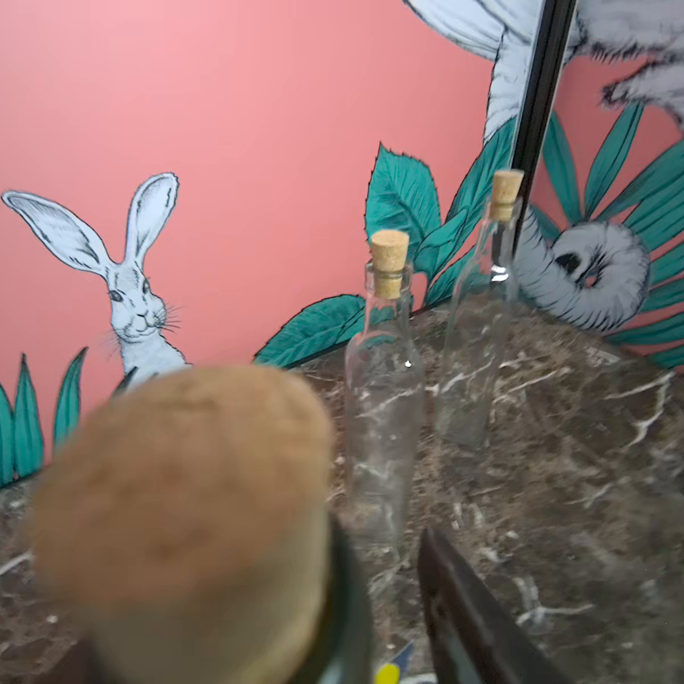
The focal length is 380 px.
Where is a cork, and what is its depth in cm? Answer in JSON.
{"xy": [387, 240], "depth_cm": 23.0}
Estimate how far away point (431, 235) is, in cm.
66.6
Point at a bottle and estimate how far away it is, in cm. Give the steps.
Location: (486, 288)
Edges: (452, 440), (512, 170)
Apparent span = sqrt((512 - 452)^2 + (440 - 170)^2) = 277 px
Physical span ≈ 27.0 cm
Depth = focal length * physical span / apparent span = 380 * 27.0 / 277 = 37.0 cm
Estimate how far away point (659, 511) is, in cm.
36.6
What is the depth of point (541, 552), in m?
0.343
